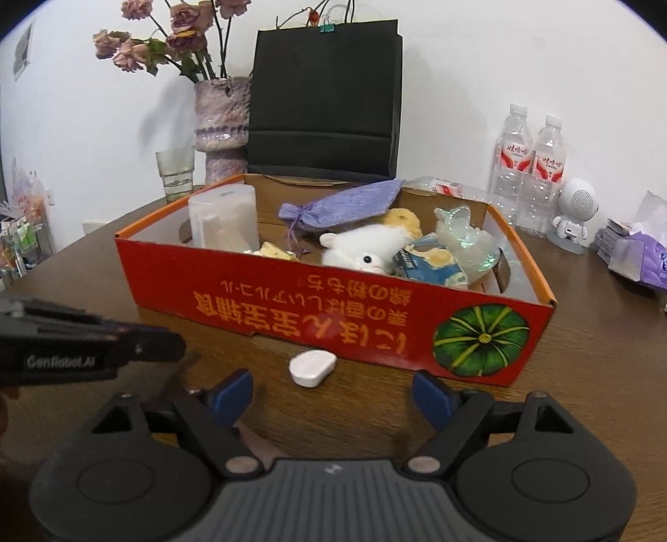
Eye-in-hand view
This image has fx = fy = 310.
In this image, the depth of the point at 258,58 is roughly 0.406 m.
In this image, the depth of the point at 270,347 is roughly 0.218 m.
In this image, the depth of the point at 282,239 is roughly 0.374 m.
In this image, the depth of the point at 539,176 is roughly 0.417 m.
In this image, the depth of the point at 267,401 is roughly 0.179 m.
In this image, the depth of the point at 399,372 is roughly 0.203 m.
